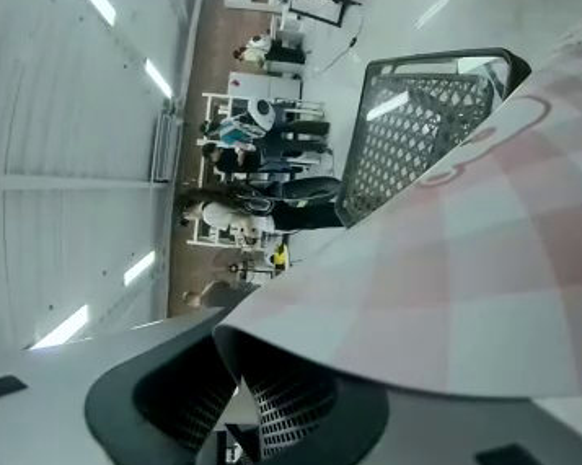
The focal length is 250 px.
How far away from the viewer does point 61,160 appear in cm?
176.8

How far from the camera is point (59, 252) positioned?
6.415 feet

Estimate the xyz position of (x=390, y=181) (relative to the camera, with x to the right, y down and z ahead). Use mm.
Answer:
(322, -153, 773)

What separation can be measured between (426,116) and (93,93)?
3356mm

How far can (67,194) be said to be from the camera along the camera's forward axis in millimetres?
1966

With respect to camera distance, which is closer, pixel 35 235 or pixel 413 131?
pixel 413 131

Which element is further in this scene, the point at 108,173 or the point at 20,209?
the point at 108,173

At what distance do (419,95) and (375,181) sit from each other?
0.320 meters

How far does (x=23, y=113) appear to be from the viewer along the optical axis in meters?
1.124

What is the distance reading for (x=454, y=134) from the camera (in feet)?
1.734

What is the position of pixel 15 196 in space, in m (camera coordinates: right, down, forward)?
(-2.274, -0.199, 1.240)

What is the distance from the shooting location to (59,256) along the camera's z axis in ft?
6.429

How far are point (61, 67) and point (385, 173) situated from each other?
2953 millimetres

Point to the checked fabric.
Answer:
(569,243)

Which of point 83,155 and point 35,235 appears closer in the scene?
point 35,235

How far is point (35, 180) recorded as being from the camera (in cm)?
134.7

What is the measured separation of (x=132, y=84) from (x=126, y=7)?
4.023 feet

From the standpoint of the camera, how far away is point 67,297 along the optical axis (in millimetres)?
2156
